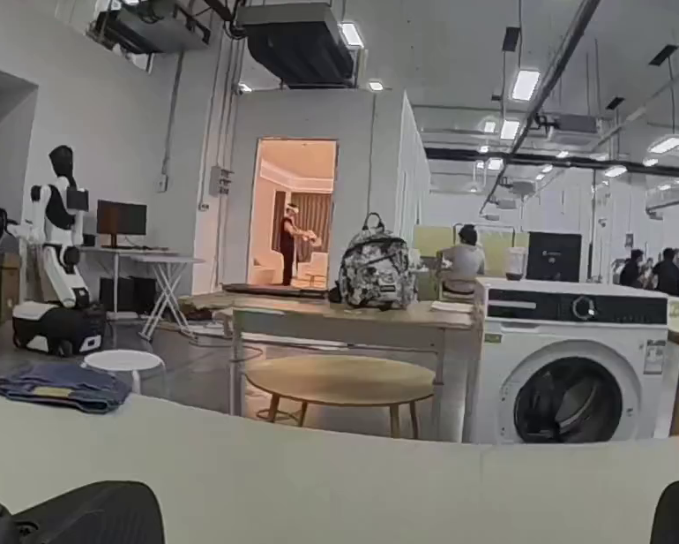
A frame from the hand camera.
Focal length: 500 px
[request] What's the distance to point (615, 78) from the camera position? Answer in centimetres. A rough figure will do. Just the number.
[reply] 786
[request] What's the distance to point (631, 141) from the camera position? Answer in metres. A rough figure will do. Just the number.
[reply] 7.64
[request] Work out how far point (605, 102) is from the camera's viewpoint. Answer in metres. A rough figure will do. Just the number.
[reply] 8.07
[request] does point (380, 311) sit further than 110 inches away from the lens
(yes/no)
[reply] no
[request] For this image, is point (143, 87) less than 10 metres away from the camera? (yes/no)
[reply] yes
